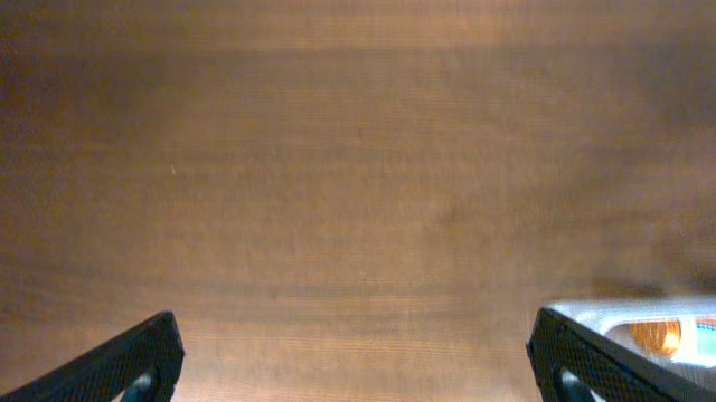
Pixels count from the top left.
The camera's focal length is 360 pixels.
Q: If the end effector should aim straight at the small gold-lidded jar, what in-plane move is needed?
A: Right by 22.8 cm, down by 14.0 cm
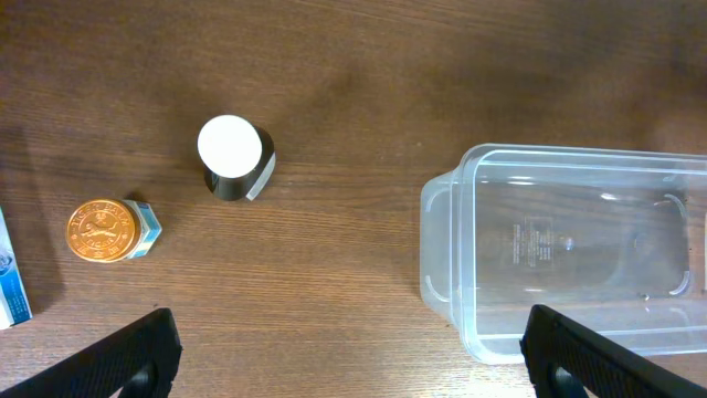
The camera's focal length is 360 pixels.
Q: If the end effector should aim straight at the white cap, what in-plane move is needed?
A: Left by 6.1 cm, up by 1.9 cm
